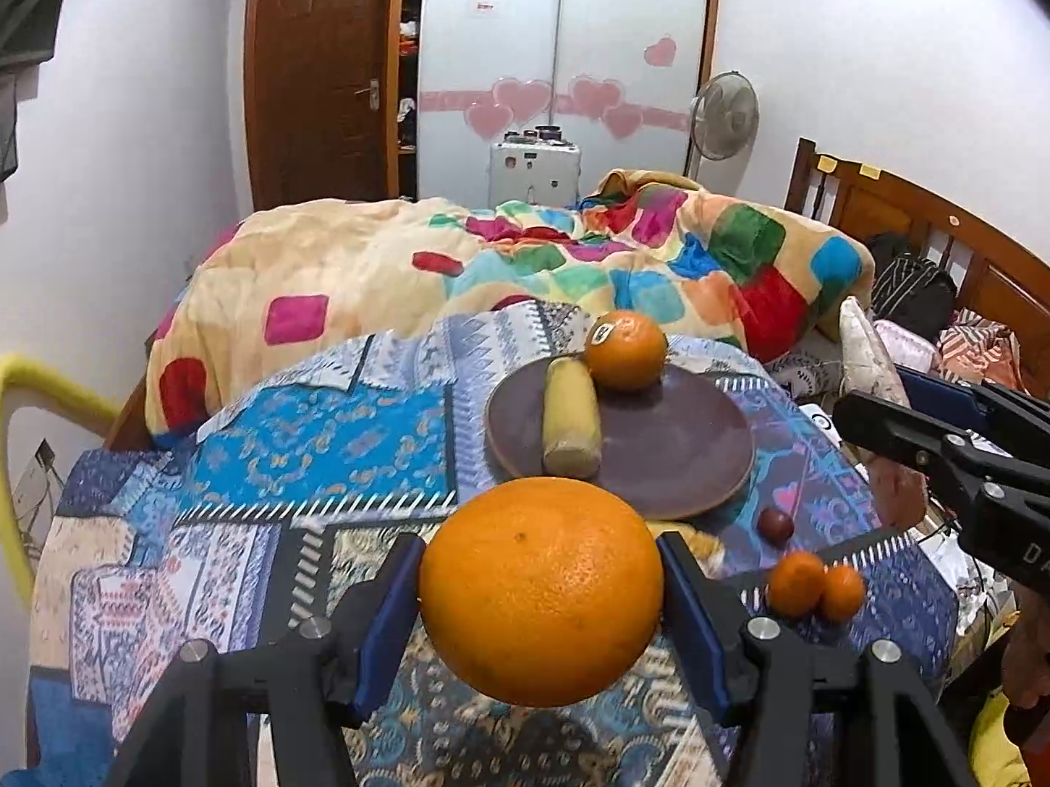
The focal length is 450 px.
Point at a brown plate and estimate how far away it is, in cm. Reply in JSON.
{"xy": [671, 445], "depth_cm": 31.6}
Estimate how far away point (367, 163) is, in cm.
205.9
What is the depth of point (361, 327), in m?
0.517
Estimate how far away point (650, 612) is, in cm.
9.3
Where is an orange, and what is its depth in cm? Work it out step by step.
Pixel: (625, 351)
Edges: (585, 346), (667, 357)
Apparent size = √((667 - 585)² + (357 - 346)²) = 83 px
Physical size ≈ 6.6 cm
Distance = focal length · physical size / apparent size = 450 · 6.6 / 83 = 35.8 cm
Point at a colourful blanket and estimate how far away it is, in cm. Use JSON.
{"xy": [540, 265], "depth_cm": 69.5}
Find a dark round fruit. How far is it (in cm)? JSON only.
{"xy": [776, 525], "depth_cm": 24.9}
